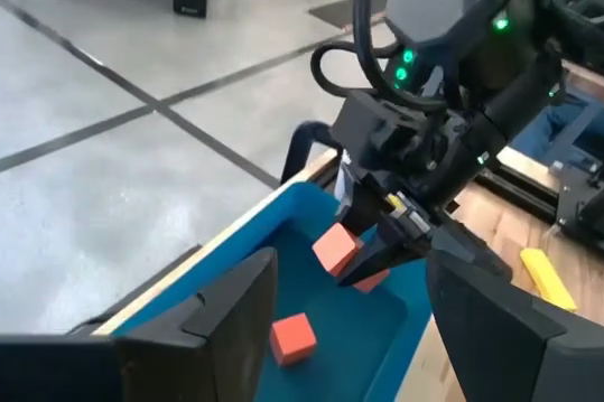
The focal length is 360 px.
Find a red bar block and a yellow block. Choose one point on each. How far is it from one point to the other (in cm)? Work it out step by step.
Red bar block: pixel (294, 342), depth: about 30.5 cm
Yellow block: pixel (540, 268), depth: about 47.5 cm
Difference across the image: about 31.2 cm
Depth difference = 47.5 - 30.5 = 17.0 cm
Total distance = sqrt(difference across the image^2 + depth difference^2) = sqrt(31.2^2 + 17.0^2) = 35.5 cm
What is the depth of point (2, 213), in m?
1.259
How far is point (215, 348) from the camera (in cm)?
6.1
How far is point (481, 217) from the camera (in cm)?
54.2
